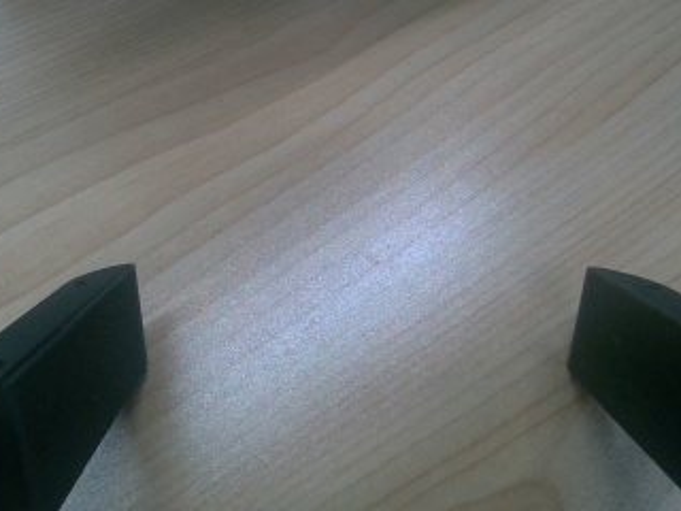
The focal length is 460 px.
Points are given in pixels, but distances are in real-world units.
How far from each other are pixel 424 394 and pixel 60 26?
0.200m

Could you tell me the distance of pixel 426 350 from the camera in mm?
127

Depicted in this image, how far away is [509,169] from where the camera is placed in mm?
159

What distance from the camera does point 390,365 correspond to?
12.5cm

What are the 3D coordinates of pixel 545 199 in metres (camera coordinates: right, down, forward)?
(0.067, -0.018, 0.154)

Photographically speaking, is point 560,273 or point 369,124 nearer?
point 560,273

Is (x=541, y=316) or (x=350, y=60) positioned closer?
(x=541, y=316)

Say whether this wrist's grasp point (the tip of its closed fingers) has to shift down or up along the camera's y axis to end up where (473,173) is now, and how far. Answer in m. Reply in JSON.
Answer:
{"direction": "up", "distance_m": 0.035}

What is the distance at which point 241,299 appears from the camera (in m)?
0.132

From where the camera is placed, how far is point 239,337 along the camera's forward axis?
0.126 meters

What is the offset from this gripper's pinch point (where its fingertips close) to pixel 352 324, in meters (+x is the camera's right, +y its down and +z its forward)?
(-0.001, 0.012, 0.016)

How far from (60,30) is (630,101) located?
0.227m

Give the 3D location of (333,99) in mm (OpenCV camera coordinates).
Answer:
(-3, -58, 171)

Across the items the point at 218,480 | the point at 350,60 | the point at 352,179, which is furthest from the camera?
the point at 350,60

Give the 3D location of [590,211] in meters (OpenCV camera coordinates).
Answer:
(0.081, -0.014, 0.153)

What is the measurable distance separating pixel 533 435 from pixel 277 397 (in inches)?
2.58

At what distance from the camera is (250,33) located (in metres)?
0.187

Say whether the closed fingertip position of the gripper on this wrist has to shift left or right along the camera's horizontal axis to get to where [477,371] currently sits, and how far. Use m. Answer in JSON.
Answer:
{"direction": "right", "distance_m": 0.033}

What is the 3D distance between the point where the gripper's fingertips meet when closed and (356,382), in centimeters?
2.7

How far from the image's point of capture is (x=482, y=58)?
0.185 m

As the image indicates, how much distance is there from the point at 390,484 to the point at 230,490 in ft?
0.125

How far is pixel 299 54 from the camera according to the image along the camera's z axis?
0.597 ft

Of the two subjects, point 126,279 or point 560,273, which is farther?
point 560,273

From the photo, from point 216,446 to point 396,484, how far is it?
0.045m

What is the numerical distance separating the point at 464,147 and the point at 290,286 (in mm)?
79

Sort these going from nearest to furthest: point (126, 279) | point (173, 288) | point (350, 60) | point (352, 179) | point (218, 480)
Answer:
point (126, 279), point (218, 480), point (173, 288), point (352, 179), point (350, 60)

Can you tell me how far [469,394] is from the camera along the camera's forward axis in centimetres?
12.3
